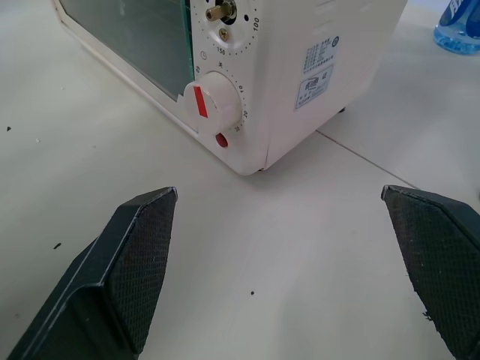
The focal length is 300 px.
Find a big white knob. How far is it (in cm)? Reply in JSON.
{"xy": [212, 99], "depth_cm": 17.6}
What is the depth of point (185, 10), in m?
0.178
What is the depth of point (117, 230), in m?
0.069
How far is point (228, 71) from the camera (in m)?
0.177
